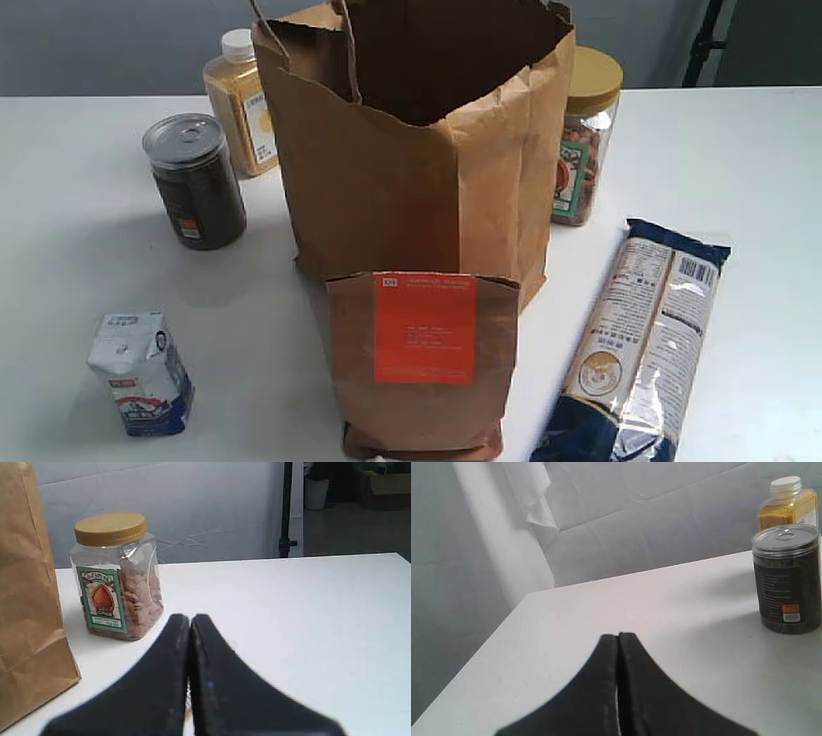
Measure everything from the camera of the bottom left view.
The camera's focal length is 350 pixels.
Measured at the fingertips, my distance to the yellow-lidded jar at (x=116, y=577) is 359 mm.
